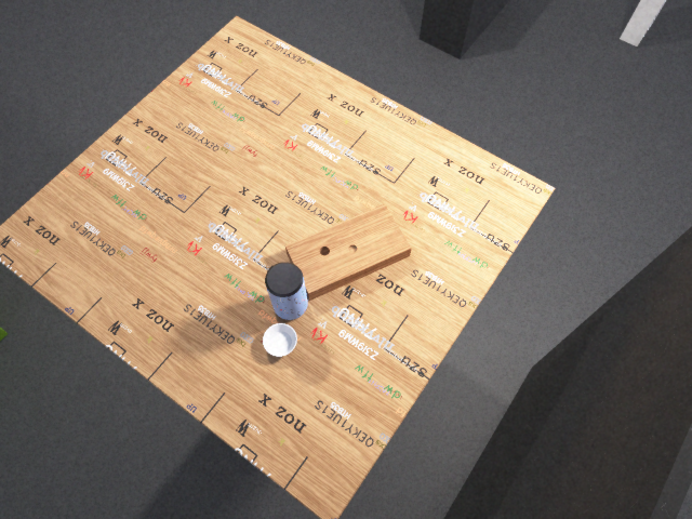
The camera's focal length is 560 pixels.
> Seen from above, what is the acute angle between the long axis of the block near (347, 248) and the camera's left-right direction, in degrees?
26 deg.
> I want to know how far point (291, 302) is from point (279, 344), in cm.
10.3 cm.
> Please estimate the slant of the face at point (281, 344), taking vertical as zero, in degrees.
89 deg.
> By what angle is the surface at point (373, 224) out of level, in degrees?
0 deg.
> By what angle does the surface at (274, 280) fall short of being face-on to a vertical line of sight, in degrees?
1 deg.
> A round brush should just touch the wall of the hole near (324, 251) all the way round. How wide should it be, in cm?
2.0 cm.
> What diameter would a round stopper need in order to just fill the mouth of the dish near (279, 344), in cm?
5.8 cm.
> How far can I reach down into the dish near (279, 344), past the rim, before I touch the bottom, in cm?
1.4 cm.
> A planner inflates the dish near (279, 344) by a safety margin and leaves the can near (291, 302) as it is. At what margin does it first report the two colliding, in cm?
1.3 cm.
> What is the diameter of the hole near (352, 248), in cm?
1.7 cm.
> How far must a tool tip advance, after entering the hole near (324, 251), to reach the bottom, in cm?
1.4 cm.
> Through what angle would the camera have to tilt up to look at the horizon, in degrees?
64 deg.
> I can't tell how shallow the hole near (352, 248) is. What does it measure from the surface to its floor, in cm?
0.6 cm.
